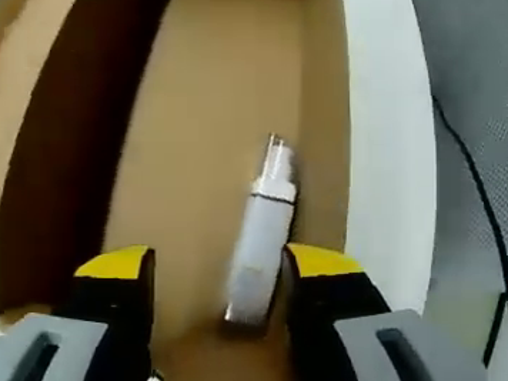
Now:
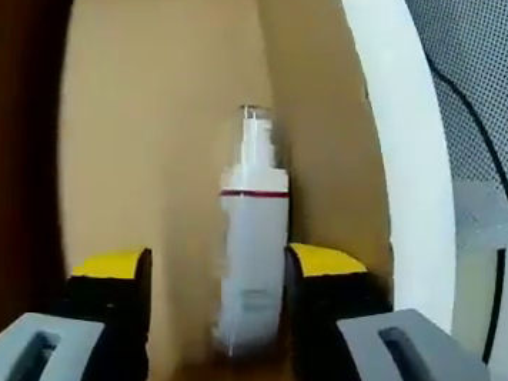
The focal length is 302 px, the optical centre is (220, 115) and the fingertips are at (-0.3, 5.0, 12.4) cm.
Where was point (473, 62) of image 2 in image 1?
[484, 129]
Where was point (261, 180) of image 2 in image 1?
[276, 189]
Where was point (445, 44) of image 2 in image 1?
[464, 110]
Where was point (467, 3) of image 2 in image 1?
[490, 75]
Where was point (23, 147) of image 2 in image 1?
[100, 127]
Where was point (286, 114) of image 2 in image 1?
[302, 146]
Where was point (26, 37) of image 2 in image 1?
[121, 42]
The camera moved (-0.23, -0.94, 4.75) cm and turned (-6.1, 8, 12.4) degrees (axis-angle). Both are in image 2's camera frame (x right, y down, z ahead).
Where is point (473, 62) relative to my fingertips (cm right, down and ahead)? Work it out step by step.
Match in image 1: (484, 129)
Lens distortion: too large to triangulate
Depth by eye ≈ 17.1 cm
Right of the camera ≈ 19.7 cm
Down from the camera ≈ -4.1 cm
Offset = (right, down, depth) − fingertips = (19.7, -4.1, 17.1) − (-0.3, 5.0, 12.4) = (20.0, -9.1, 4.7) cm
Between the fingers? no
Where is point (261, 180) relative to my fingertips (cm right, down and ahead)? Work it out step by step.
Match in image 1: (276, 189)
Lens distortion: small
With the camera's turn undone = (276, 189) rotated by (6.1, -8, -12.4) degrees = (243, 146)
Parallax in y = 146 − 180 = -34 px
Pixels from centre = 146 − 115 = 31 px
Depth = (focal length × move down − pixels from centre × move ahead) ÷ parallax = (302 × (-0.94) − 31 × 4.75) ÷ (-34) = (-283.88 − 147.25) ÷ (-34) = -431.13 ÷ (-34) = 12.7 cm
Right of the camera = (x − centre x) × depth ÷ focal length = (261 − 220) × 12.7 ÷ 302 = 1.7 cm
Down from the camera = (y − centre y) × depth ÷ focal length = (180 − 115) × 12.7 ÷ 302 = 2.7 cm
Offset = (right, down, depth) − fingertips = (1.7, 2.7, 12.7) − (-0.3, 5.0, 12.4) = (2.0, -2.3, 0.3) cm
Between the fingers? no
